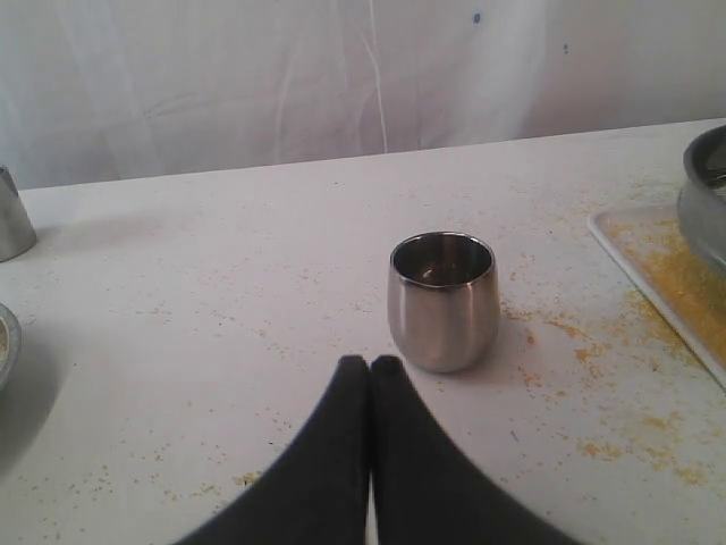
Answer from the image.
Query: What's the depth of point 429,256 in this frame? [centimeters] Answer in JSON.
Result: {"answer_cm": 38.7}
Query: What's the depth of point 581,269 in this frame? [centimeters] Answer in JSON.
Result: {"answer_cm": 46.4}
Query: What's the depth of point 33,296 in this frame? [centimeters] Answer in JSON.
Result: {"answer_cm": 49.3}
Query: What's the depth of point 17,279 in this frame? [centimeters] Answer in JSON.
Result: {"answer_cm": 52.1}
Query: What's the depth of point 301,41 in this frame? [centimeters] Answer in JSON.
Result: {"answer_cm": 72.1}
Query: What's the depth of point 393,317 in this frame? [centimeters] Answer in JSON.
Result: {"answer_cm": 36.5}
